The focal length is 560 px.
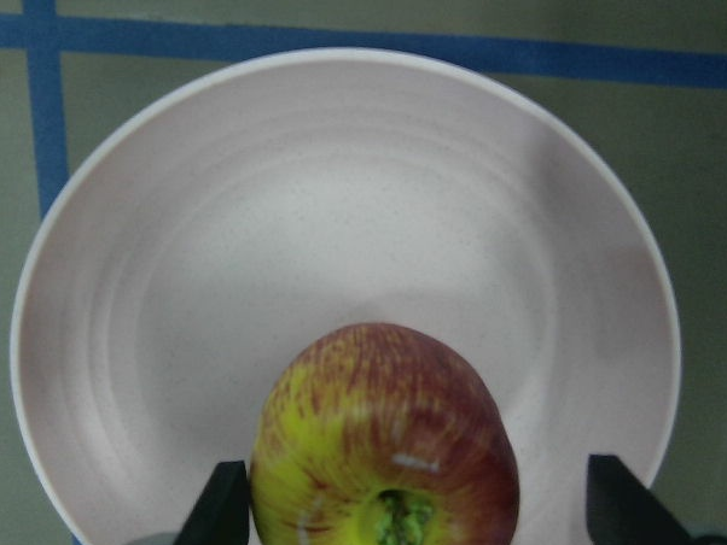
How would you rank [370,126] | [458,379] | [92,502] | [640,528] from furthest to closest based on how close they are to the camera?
[92,502] → [370,126] → [458,379] → [640,528]

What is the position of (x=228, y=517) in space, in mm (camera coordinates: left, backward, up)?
(30, -124, -54)

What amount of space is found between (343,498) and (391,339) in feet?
0.14

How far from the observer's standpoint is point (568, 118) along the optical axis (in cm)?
17.1

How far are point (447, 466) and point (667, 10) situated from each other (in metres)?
0.14

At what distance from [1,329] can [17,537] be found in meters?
0.09

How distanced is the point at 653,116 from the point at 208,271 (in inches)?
5.81

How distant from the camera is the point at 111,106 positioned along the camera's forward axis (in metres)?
0.17

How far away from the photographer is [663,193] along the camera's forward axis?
17.7cm

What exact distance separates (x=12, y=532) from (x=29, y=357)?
0.297ft

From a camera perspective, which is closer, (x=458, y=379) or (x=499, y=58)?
(x=458, y=379)

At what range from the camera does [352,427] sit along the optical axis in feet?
0.42

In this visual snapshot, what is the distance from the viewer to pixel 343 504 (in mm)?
131

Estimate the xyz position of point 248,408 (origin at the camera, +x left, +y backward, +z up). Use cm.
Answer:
(4.0, -19.3, -4.7)

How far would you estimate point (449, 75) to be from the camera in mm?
151

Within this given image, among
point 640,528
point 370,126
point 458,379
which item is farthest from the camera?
point 370,126

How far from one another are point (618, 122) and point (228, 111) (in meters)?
0.12

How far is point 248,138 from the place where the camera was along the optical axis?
0.17 m

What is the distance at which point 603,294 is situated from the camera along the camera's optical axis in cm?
17.3

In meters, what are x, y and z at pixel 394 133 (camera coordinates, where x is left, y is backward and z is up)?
(-0.009, -0.166, 0.042)

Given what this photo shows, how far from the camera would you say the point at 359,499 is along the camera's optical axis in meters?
0.13

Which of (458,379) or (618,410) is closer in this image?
(458,379)

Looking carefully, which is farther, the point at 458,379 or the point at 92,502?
the point at 92,502
